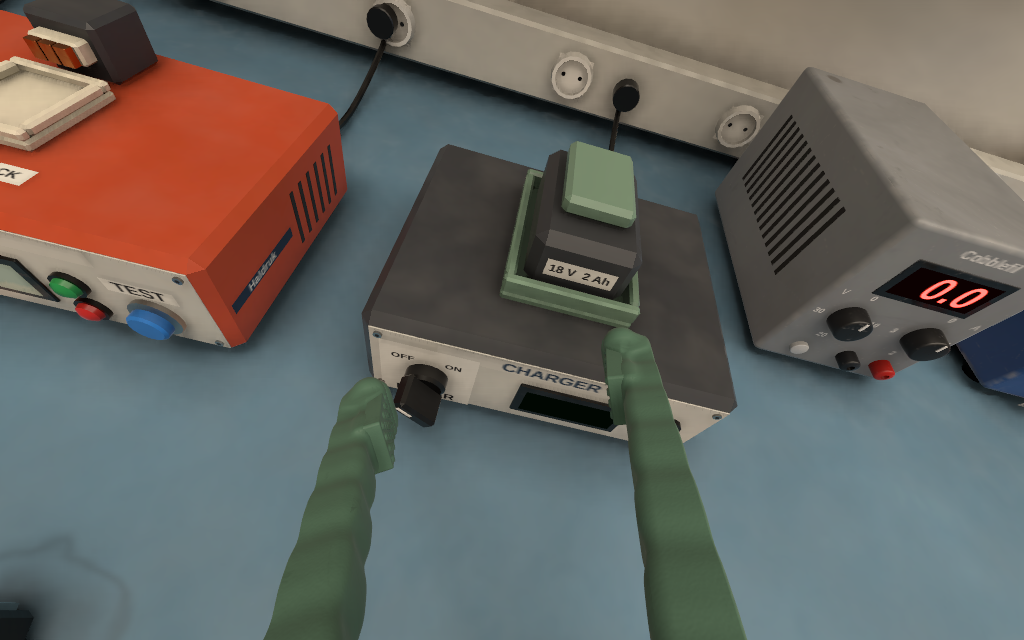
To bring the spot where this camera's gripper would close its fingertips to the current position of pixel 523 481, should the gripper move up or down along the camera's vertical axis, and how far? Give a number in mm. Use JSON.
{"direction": "down", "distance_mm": 80}

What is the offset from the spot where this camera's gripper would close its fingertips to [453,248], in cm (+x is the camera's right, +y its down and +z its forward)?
(-3.1, -7.0, 8.3)

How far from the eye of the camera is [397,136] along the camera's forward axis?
45.3 cm

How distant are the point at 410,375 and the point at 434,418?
29 millimetres

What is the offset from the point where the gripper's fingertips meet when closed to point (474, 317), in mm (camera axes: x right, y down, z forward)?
(-15, -26, 55)

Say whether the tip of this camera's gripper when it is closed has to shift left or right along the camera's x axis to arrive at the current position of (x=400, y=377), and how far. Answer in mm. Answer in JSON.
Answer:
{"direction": "left", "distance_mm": 64}

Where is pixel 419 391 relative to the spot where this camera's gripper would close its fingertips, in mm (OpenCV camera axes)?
(-47, 16, 61)

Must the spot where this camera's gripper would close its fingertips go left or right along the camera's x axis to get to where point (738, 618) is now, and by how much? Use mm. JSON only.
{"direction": "right", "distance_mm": 36}

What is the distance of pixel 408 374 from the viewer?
236 mm

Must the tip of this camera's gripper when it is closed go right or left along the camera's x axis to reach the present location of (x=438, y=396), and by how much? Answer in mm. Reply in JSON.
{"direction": "left", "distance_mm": 38}

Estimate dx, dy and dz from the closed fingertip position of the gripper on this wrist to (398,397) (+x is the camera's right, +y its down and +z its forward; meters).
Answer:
(-0.057, 0.018, 0.053)

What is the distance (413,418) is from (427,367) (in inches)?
1.16

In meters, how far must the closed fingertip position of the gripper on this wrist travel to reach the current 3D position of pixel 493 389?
0.08

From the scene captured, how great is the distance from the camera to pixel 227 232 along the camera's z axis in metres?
0.22

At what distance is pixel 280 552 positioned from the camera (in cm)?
21.7

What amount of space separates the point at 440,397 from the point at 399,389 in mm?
27

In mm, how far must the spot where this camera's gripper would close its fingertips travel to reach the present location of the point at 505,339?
53

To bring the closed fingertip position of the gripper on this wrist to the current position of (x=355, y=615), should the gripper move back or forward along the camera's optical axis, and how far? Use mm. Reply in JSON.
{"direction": "back", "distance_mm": 94}

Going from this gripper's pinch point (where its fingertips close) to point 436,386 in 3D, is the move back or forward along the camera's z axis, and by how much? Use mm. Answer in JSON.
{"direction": "forward", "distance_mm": 66}

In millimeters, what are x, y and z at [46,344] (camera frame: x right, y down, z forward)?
(-286, 15, 251)
